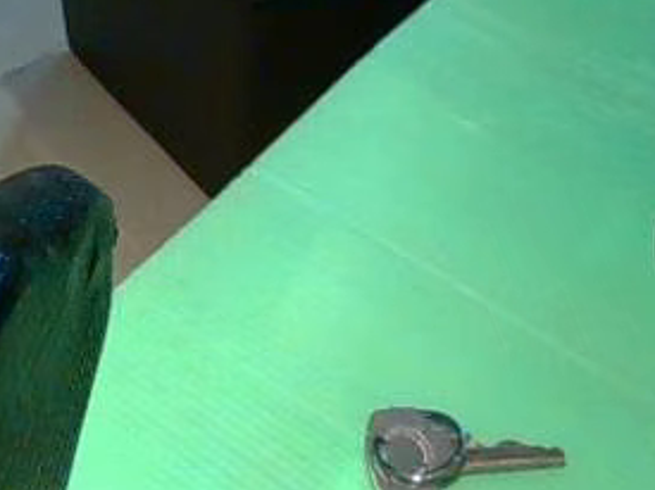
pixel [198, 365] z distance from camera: 259 mm
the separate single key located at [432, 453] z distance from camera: 244 mm
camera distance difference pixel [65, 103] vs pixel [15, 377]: 1022 mm
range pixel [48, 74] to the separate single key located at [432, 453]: 983 mm
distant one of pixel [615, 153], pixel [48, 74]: Pixel [48, 74]
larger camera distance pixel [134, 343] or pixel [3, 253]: Pixel [134, 343]
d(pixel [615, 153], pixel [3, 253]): 279 mm
